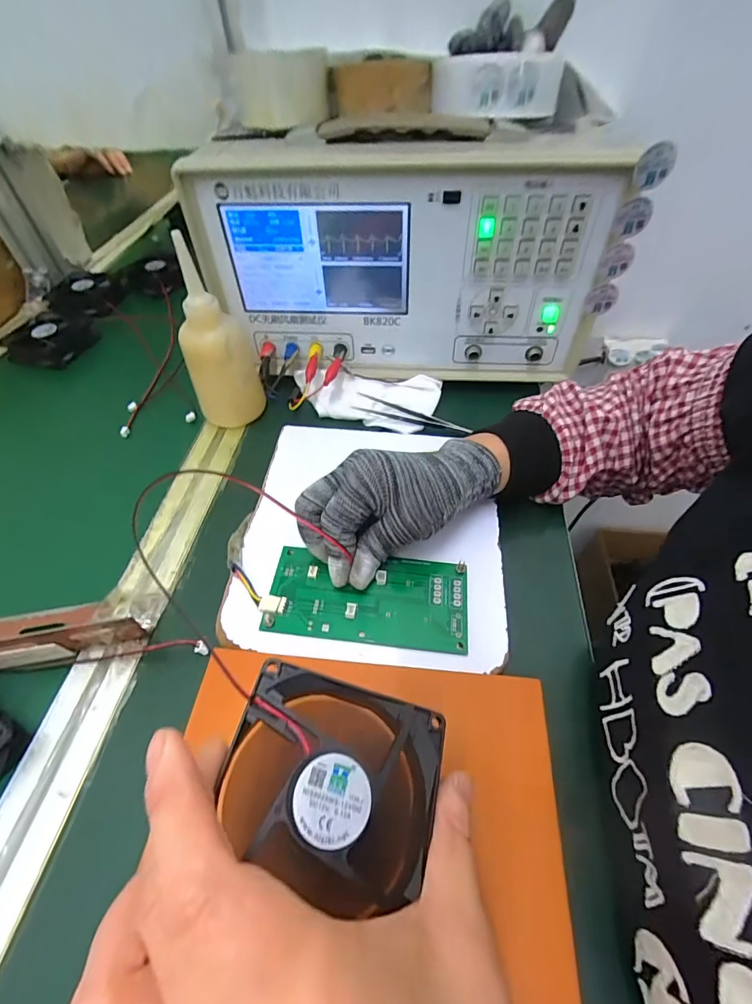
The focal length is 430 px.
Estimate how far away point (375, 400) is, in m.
0.418
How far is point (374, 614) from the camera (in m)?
0.292
